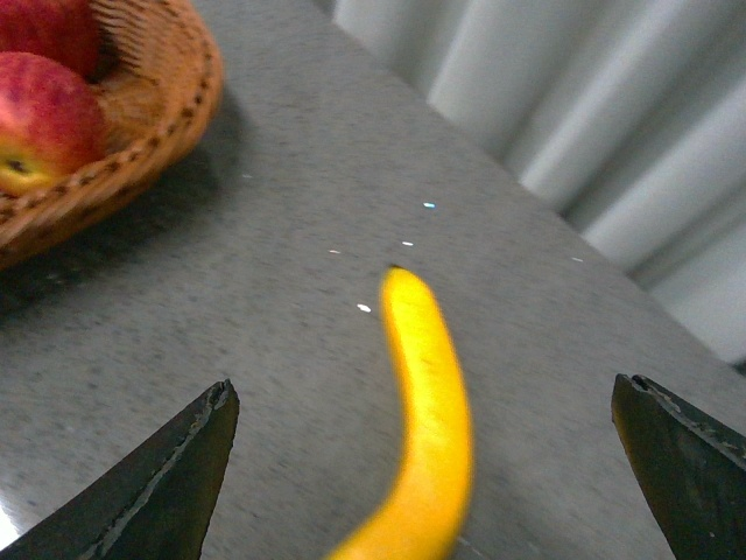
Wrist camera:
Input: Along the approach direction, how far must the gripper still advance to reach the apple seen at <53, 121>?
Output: Around 6.1 in
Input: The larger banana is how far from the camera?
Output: Around 8.1 in
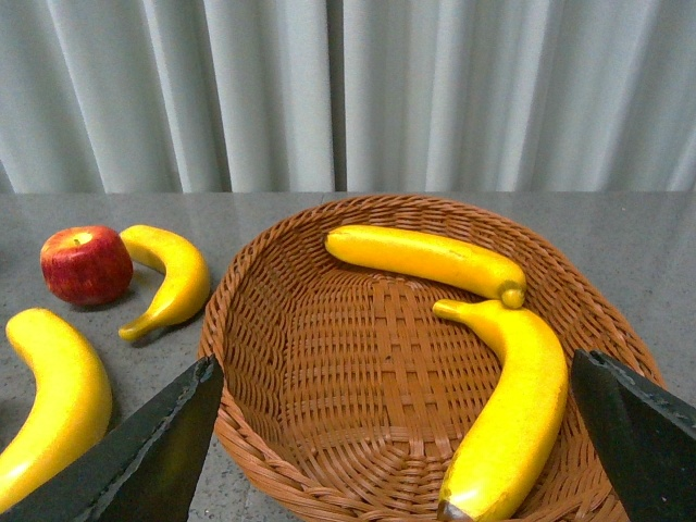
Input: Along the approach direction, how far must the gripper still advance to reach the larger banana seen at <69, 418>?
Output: Around 3.3 in
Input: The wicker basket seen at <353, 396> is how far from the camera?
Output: Around 11.2 in
